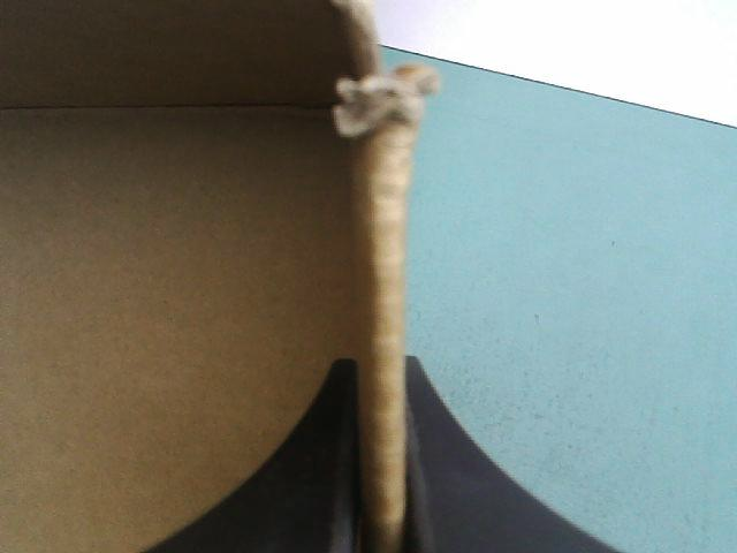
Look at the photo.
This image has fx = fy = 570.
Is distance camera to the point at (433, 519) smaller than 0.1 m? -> yes
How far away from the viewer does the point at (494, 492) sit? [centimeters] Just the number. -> 7
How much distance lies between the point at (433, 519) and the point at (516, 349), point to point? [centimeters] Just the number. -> 35
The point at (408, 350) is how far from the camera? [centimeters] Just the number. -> 40
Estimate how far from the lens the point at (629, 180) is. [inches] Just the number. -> 19
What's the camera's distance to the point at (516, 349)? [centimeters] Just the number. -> 41
